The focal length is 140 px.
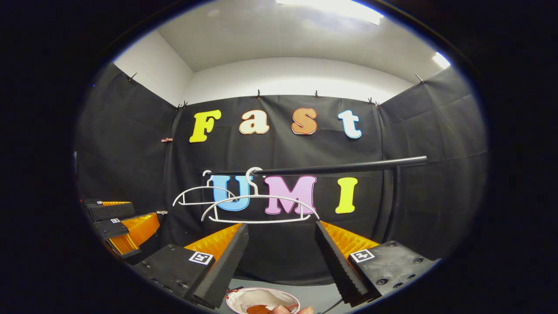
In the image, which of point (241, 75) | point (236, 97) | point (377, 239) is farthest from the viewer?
point (241, 75)

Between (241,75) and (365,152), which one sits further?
(241,75)

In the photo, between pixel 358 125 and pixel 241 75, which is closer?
pixel 358 125

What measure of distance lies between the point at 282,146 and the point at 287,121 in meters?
0.244

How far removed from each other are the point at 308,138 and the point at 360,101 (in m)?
0.783

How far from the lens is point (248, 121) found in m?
1.034

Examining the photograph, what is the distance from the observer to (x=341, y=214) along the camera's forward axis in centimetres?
87.6

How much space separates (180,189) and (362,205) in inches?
57.04

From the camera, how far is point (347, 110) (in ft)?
3.548

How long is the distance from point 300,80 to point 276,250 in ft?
6.463

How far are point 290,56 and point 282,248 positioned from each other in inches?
106.82

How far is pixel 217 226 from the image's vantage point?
3.003ft

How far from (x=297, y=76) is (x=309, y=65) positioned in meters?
0.388

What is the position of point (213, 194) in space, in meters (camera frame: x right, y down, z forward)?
(-0.483, 0.280, 0.915)

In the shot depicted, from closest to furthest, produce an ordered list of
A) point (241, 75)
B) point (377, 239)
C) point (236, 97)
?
1. point (377, 239)
2. point (236, 97)
3. point (241, 75)

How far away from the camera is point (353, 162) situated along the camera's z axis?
96.9 cm

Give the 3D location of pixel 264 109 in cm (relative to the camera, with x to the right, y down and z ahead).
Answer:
(-12.5, -47.5, 106.3)

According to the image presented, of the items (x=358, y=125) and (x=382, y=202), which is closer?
(x=382, y=202)

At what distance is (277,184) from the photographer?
0.941 m

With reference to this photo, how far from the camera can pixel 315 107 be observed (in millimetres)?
1085

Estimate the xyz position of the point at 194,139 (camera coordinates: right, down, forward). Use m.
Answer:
(-0.696, -0.193, 0.979)

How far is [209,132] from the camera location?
1006 mm

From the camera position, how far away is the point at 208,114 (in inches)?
40.57
